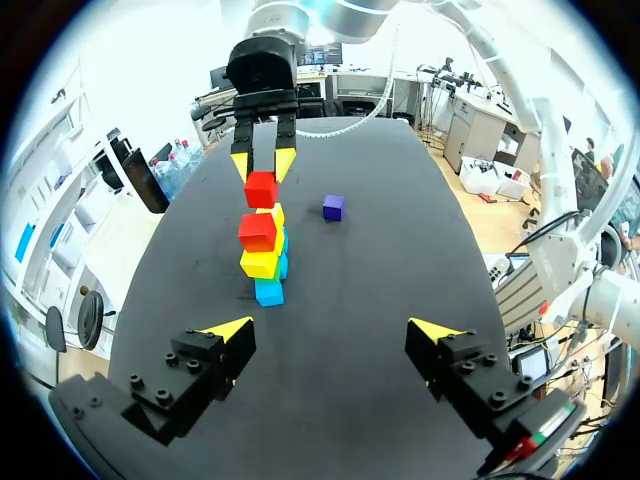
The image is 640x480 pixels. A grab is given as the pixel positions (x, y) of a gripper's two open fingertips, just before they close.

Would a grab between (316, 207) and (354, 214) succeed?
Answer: Yes

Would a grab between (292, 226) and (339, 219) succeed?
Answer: No

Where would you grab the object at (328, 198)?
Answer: [[319, 209], [349, 213]]

